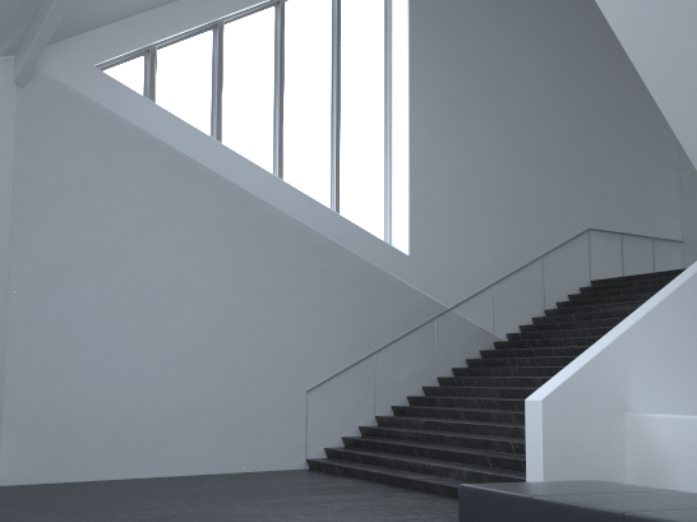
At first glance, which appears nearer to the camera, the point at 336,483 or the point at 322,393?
the point at 336,483

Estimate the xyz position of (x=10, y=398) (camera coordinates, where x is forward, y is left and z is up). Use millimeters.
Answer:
(15634, 4654, -1897)

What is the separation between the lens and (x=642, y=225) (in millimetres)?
25261

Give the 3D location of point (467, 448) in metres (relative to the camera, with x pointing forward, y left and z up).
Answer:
(16.23, -1.70, -2.67)

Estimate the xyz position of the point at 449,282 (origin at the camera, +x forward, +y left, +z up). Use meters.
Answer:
(21.26, -1.90, -0.40)

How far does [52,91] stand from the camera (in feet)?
53.7

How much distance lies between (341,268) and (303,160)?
6.82 ft

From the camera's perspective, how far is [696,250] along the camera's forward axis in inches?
1013

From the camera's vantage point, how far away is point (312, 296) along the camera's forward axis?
62.8ft

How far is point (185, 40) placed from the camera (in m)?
18.6

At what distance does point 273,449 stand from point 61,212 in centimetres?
520

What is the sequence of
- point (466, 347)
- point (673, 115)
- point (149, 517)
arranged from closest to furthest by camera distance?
1. point (149, 517)
2. point (673, 115)
3. point (466, 347)

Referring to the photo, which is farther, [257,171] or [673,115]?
[257,171]

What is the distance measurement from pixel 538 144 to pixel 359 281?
570 cm

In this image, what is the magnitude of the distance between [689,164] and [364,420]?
36.4 ft

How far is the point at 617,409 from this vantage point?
13.9 meters

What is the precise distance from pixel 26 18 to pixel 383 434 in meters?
8.63

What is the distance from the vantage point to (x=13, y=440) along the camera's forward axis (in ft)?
51.2

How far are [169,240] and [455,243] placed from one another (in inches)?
245

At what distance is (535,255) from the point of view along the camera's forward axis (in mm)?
22863

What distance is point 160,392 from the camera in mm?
17137

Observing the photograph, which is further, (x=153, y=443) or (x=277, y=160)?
(x=277, y=160)

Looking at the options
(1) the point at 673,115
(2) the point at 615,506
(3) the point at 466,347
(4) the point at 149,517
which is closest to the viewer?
(2) the point at 615,506
